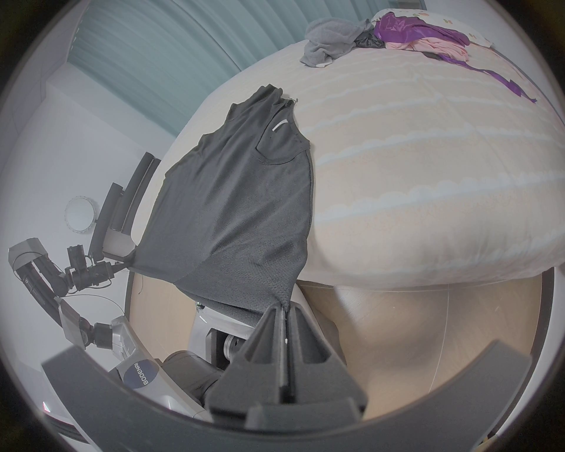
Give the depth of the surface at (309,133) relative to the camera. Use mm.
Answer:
Its depth is about 209mm.
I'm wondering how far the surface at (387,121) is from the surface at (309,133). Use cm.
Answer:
Estimated: 11.3cm.
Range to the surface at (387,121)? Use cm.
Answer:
Its depth is about 14.9cm.
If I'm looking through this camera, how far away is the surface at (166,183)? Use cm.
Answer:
I'd say 45.2cm.
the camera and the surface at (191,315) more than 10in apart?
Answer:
yes
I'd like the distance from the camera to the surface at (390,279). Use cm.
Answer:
Looks like 14.5cm.
